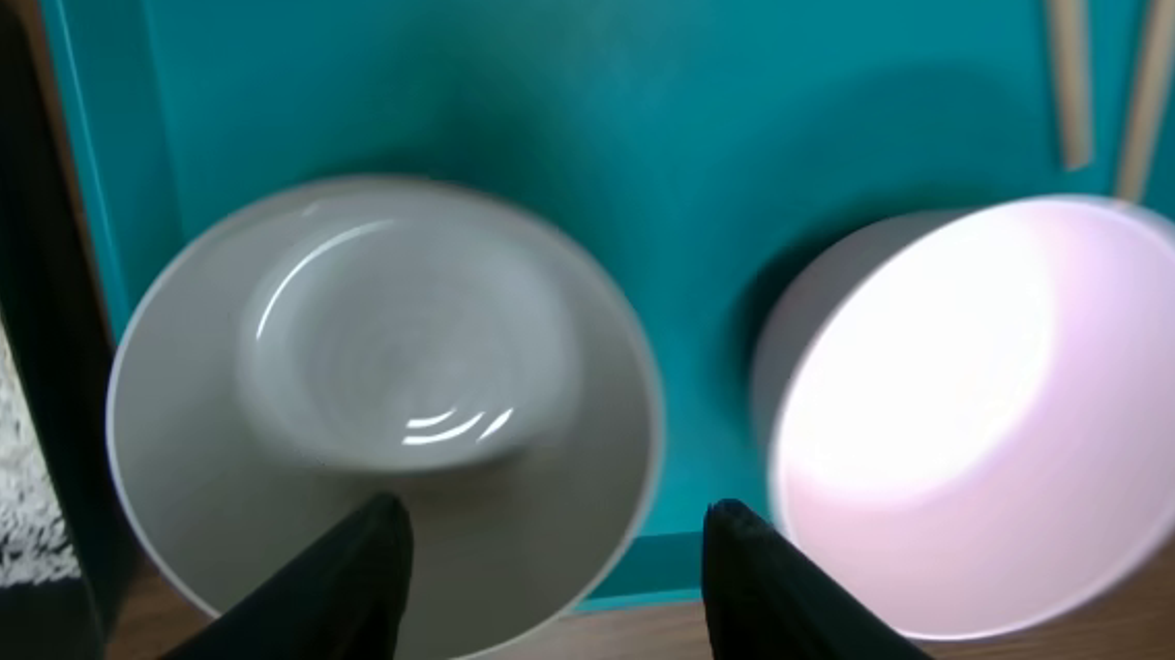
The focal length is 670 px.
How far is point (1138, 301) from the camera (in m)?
0.173
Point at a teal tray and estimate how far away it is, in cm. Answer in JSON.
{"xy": [727, 83], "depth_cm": 18.1}
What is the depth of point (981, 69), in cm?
18.6
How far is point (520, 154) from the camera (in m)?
0.180
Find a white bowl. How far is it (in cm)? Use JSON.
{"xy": [385, 342], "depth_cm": 18.8}
